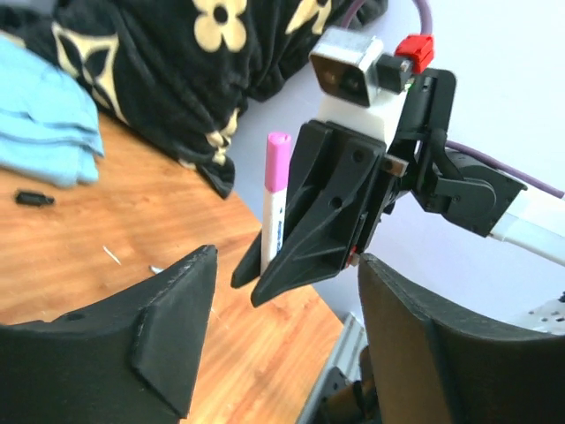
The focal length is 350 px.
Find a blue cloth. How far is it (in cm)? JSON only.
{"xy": [44, 124], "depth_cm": 40.9}
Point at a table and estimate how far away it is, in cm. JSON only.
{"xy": [133, 222], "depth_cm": 46.2}
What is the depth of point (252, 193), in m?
0.804
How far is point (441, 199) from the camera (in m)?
0.291
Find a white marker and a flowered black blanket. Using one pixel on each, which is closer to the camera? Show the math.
White marker: at (269, 222), depth ~ 19.7 cm
Flowered black blanket: at (177, 71), depth ~ 53.6 cm
Compare the depths: 19.7 < 53.6
Answer: white marker
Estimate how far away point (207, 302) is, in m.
0.137
